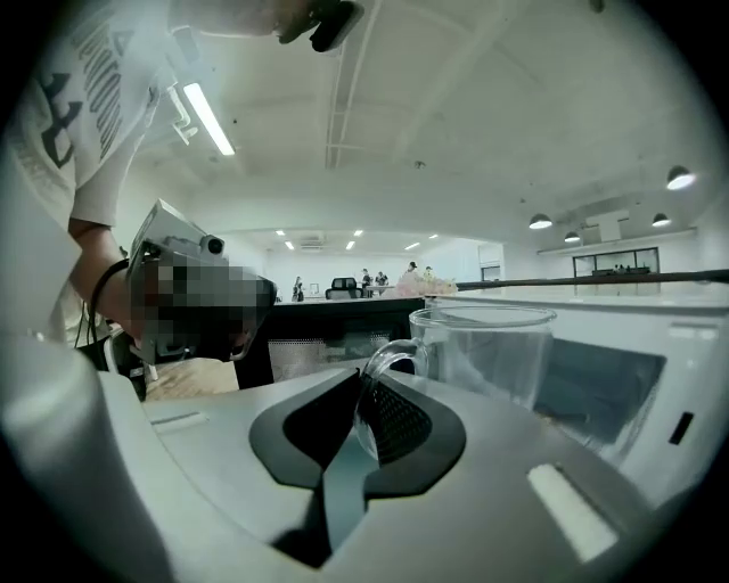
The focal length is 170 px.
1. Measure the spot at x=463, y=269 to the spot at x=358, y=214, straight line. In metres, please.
Around 4.217m.
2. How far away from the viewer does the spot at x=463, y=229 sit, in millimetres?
Around 3778mm.
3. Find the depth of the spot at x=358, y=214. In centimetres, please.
Around 322.4cm.
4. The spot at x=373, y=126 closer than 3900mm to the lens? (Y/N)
Y.
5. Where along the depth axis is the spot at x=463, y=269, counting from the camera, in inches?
Around 215.0in.
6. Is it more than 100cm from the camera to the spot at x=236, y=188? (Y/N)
Y.
